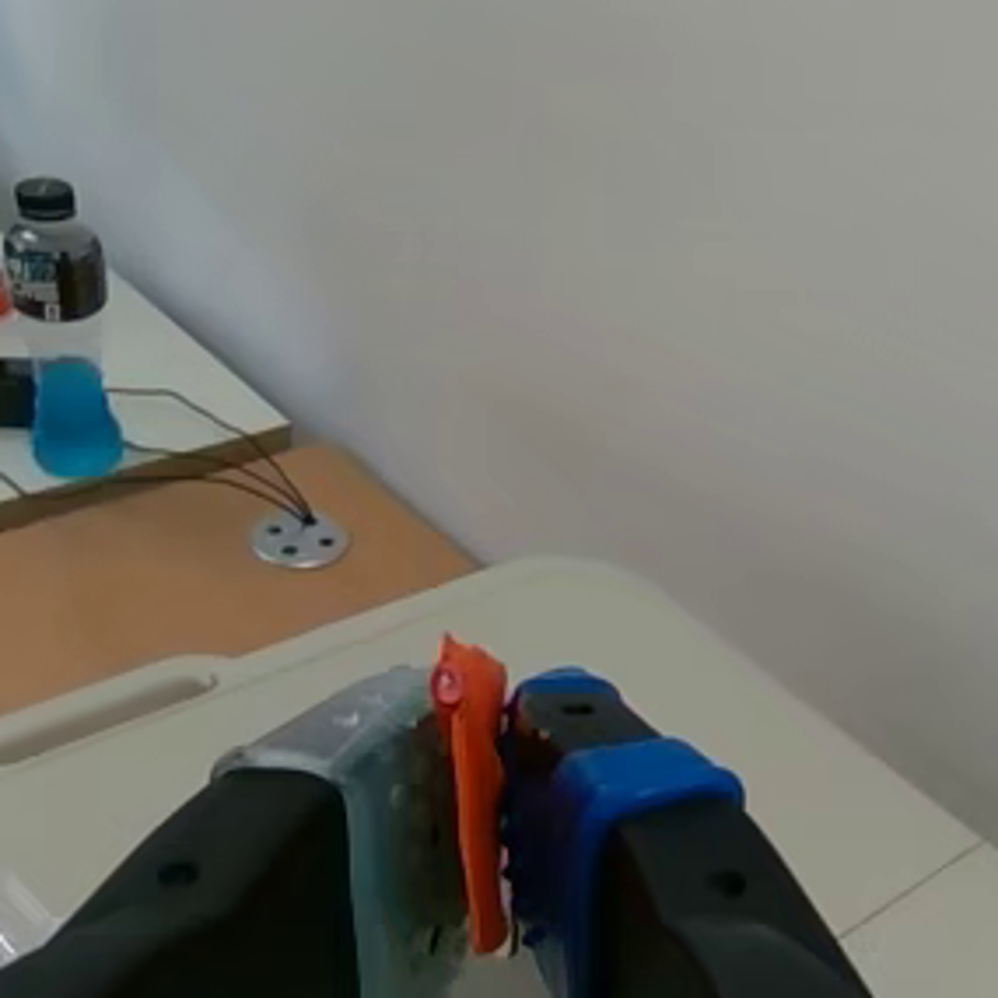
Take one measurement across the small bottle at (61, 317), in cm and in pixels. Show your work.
True size ≈ 22.7 cm
Endpoints: (44, 181), (81, 476)
Size in the image = √((81 - 44)² + (476 - 181)²) = 297 px
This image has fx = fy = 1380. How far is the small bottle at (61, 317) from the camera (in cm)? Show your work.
Depth = focal length × true size / size in the image = 1380 × 22.7 / 297 = 105.5 cm
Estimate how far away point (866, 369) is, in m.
0.730
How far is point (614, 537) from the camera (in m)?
0.941
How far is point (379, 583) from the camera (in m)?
1.044
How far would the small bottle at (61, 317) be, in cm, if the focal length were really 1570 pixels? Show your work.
Depth = focal length × true size / size in the image = 1570 × 22.7 / 297 = 120.0 cm
